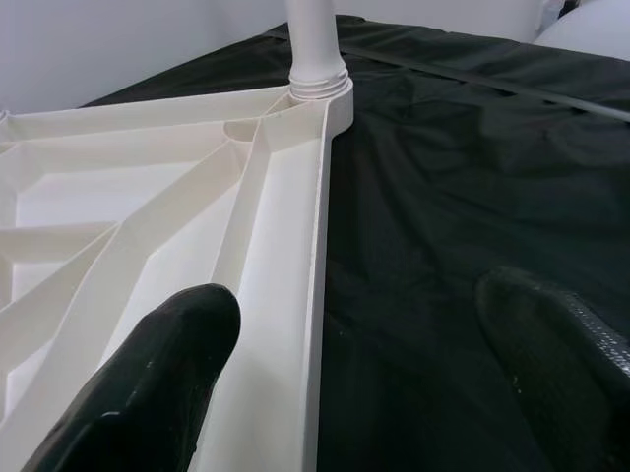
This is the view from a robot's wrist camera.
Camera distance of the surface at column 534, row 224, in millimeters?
217 mm.

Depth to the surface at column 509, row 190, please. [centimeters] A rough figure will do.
24 cm.

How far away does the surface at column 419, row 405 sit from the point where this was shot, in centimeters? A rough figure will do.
15 cm.

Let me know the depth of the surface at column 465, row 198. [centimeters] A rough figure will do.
24 cm.

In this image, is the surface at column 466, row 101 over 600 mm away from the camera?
No.

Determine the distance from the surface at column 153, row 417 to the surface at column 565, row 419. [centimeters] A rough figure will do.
7 cm.

